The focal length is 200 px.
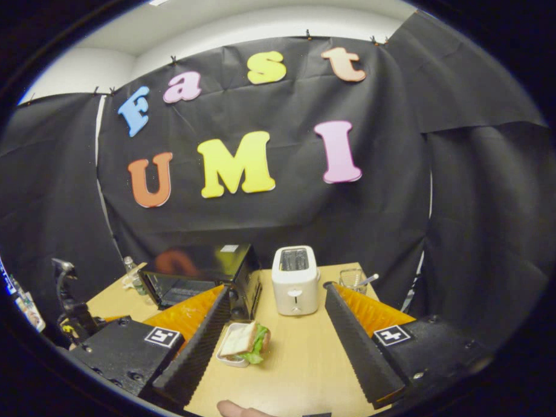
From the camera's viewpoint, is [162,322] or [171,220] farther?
[171,220]

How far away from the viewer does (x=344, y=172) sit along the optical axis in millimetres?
787

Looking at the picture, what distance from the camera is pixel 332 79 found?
704 millimetres

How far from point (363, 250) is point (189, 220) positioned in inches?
33.70

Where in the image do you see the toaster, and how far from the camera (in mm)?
(295, 280), 459 mm

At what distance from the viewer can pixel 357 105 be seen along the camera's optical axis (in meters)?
0.71

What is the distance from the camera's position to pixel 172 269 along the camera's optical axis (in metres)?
0.47

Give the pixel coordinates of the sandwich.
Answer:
(243, 342)

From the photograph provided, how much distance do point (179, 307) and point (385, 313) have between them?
0.12 m

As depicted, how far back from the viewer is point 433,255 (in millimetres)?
665

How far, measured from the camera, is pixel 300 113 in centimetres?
76.2

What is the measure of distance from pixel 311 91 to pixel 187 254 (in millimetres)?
919

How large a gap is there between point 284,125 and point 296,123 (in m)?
0.05

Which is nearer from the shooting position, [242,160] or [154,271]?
[154,271]

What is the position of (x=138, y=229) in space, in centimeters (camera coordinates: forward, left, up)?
(93.7, 82.7, -14.1)

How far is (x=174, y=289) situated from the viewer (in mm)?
546

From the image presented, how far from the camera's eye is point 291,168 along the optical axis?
0.81m

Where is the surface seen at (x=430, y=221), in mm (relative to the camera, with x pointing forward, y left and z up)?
(713, -727, -65)

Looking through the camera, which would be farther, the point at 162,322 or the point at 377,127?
the point at 377,127
